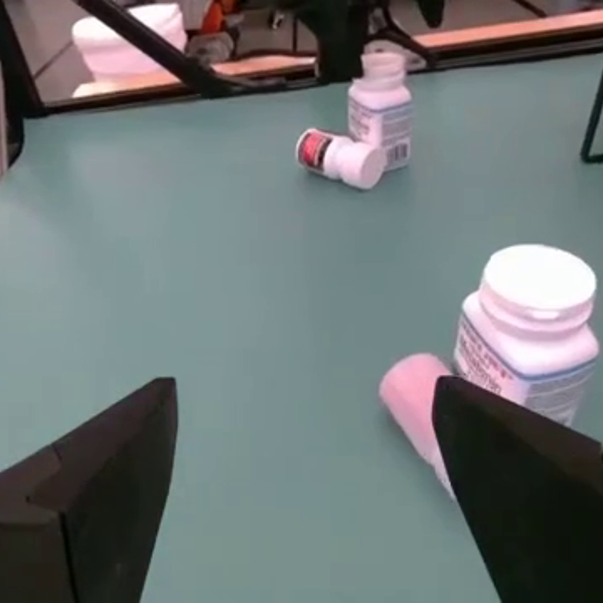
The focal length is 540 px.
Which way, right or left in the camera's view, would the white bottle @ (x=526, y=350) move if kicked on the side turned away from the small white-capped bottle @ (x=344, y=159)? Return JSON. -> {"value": "left"}
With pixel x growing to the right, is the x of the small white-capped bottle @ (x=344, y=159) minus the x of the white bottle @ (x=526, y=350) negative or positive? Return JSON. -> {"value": "negative"}
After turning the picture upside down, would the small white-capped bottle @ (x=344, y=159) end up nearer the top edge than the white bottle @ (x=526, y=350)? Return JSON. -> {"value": "no"}
